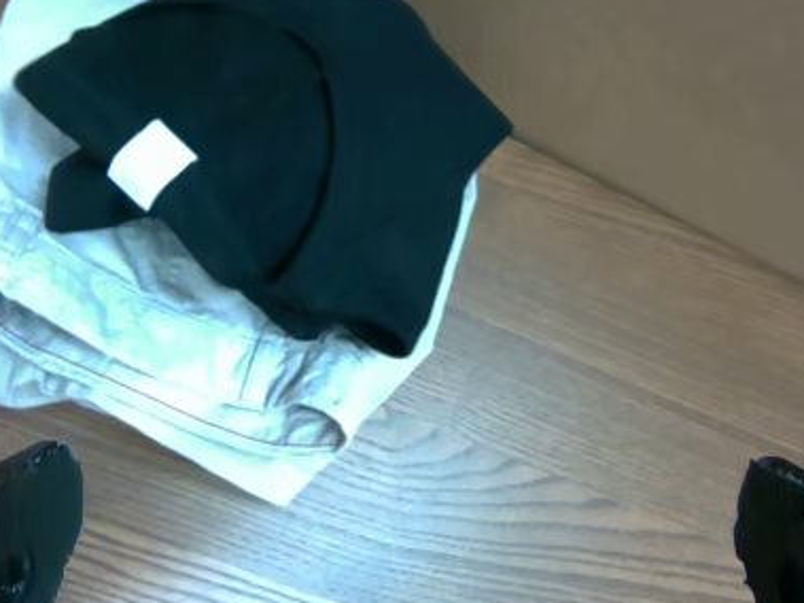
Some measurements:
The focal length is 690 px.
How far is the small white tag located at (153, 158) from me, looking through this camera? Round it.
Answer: 31 centimeters
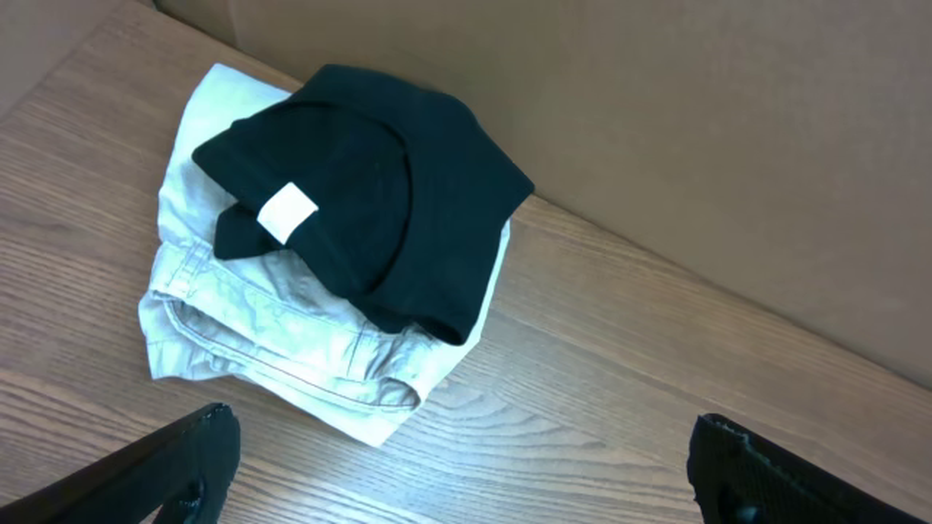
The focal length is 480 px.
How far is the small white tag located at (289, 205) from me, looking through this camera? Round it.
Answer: 31 centimeters
